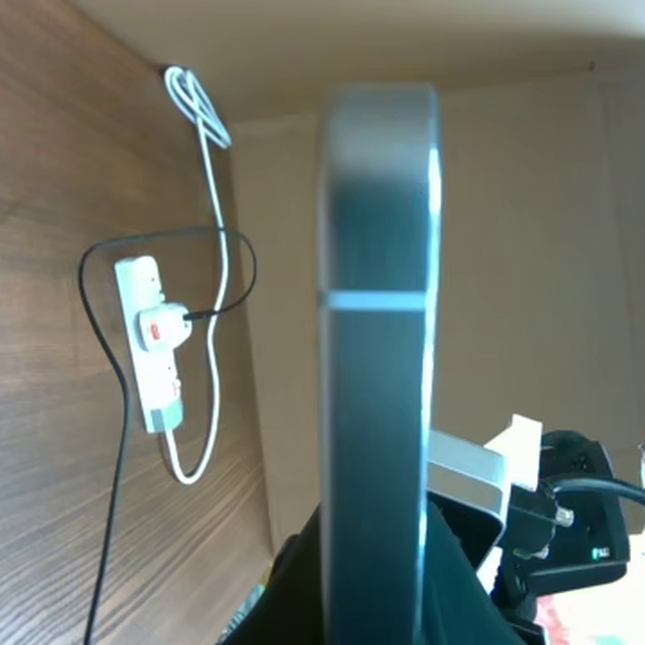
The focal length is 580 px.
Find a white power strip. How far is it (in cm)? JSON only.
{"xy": [138, 271], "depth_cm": 64.5}
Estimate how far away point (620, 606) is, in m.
2.367
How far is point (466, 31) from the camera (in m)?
0.760
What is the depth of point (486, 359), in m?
0.951
